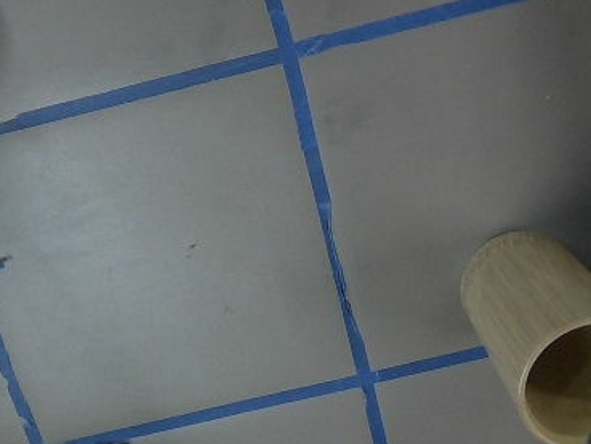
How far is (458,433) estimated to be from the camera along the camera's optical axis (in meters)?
0.561

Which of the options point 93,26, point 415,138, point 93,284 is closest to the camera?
point 93,26

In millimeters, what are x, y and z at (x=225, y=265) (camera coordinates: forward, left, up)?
(511, 48, -29)

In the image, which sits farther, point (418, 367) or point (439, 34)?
point (418, 367)

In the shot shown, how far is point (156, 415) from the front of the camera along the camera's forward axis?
1.807ft

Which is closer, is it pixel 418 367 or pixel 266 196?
pixel 266 196

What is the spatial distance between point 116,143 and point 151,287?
0.104 metres

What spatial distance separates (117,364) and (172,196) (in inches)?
5.27

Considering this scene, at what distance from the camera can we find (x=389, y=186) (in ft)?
1.618

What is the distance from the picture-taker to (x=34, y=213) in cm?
49.5

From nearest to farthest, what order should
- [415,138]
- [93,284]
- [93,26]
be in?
[93,26], [415,138], [93,284]

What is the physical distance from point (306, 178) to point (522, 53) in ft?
0.524

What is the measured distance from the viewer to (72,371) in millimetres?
537

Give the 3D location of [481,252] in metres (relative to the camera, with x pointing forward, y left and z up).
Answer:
(0.513, -0.129, -0.021)

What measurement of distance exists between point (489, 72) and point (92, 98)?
9.98 inches

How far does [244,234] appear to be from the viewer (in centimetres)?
50.3

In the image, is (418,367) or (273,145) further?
(418,367)

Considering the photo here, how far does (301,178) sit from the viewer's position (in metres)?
0.489

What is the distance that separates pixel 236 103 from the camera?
47.1cm

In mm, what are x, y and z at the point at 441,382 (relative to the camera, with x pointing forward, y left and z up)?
(546, -106, -117)

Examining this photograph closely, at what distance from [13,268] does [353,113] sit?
252 millimetres

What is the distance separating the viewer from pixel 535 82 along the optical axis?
0.470 metres

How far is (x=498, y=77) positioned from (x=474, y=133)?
3.9 cm
